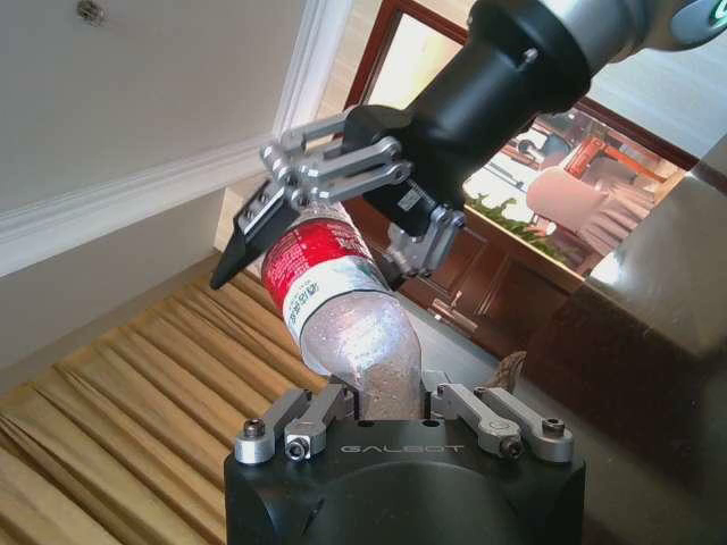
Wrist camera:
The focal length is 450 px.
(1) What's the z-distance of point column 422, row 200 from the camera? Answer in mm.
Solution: The camera is 233 millimeters from point column 422, row 200.
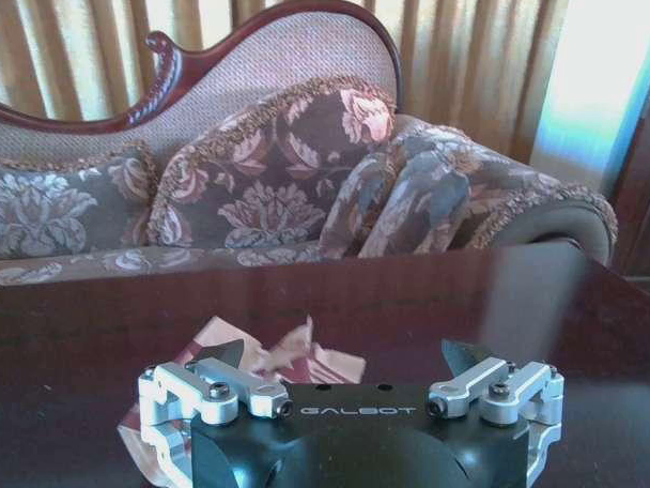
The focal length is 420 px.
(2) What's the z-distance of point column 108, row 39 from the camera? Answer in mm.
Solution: The camera is 1701 millimeters from point column 108, row 39.
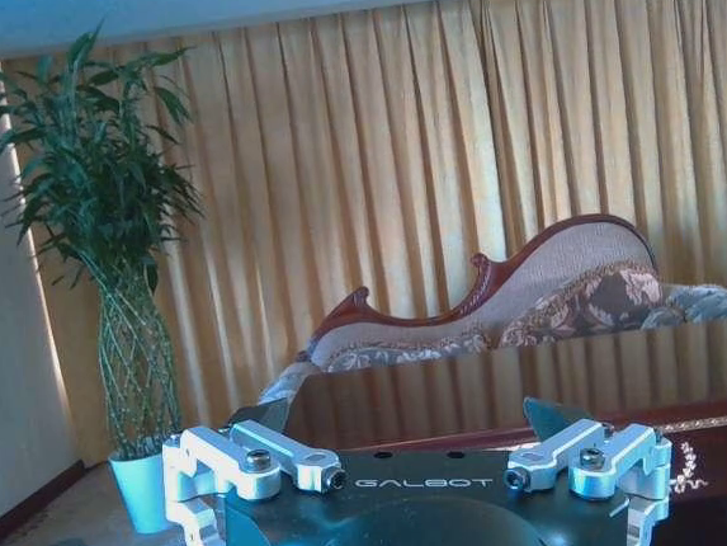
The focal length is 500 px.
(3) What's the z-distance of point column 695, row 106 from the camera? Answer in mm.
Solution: The camera is 2769 millimeters from point column 695, row 106.
